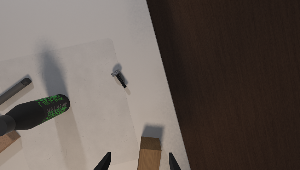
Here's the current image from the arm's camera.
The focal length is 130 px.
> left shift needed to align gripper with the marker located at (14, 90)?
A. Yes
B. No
A.
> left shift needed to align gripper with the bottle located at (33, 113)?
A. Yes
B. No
A.
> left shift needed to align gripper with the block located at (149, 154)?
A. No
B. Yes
A.
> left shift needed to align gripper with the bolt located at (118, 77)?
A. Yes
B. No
A.
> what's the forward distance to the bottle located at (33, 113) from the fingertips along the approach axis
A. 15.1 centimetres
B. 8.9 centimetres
B.
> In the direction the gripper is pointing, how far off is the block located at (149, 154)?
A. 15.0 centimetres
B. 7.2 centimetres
A.
